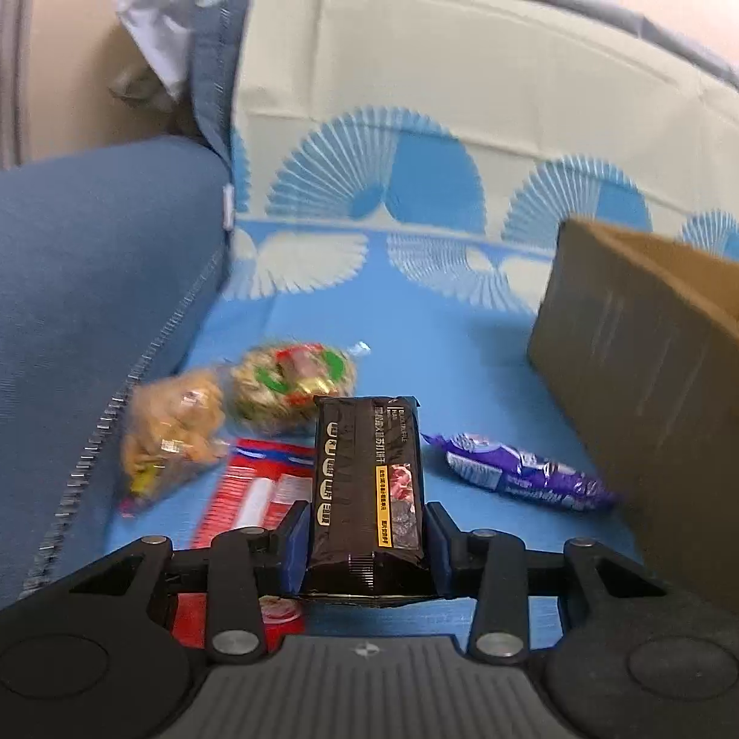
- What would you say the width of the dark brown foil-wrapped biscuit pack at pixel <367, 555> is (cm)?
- approximately 3.7 cm
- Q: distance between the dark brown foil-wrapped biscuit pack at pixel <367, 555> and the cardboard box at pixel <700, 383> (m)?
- approximately 0.172 m
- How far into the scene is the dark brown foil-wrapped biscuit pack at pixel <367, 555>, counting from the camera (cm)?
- approximately 13.4 cm
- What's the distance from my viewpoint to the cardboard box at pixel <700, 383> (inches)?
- approximately 6.8 in
